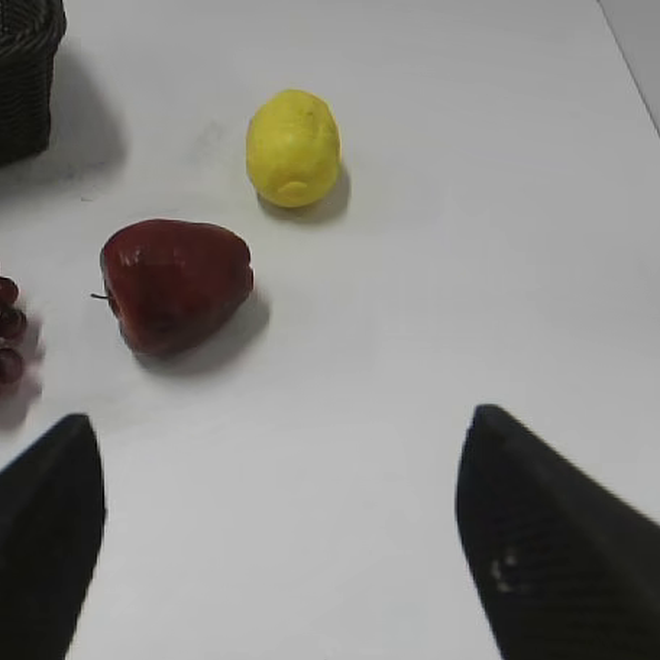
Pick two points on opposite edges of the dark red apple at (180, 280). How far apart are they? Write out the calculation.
True span ≈ 6.9 cm
Opposite edges: (155, 219), (205, 339)
Apparent span = √((205 - 155)² + (339 - 219)²) = 130 px
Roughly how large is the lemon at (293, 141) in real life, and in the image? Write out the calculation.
True span ≈ 7.5 cm
Opposite edges: (293, 90), (293, 209)
Apparent span = 209 - 90 = 119 px
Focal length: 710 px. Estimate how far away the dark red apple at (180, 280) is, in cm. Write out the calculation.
Depth = focal length × true span / apparent span = 710 × 6.9 / 130 = 37.7 cm
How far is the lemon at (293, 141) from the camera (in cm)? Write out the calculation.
Depth = focal length × true span / apparent span = 710 × 7.5 / 119 = 44.7 cm
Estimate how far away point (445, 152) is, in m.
0.504
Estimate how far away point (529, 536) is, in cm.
9.4
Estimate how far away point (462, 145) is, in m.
0.509
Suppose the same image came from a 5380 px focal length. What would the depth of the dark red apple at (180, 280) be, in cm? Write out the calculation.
Depth = focal length × true span / apparent span = 5380 × 6.9 / 130 = 285.6 cm
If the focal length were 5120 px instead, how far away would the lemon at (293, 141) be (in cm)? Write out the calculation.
Depth = focal length × true span / apparent span = 5120 × 7.5 / 119 = 322.7 cm
